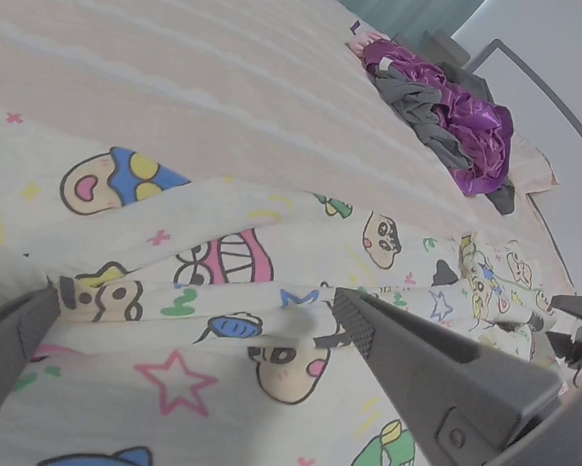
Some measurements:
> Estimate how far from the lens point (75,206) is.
About 8.9cm
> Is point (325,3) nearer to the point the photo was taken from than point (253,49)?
No
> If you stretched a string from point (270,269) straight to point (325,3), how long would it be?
About 100.0cm
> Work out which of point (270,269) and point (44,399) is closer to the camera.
Point (44,399)
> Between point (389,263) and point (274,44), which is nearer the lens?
Point (389,263)
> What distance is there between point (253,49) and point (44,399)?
About 31.1cm
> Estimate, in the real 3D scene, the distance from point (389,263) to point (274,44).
About 26.5cm
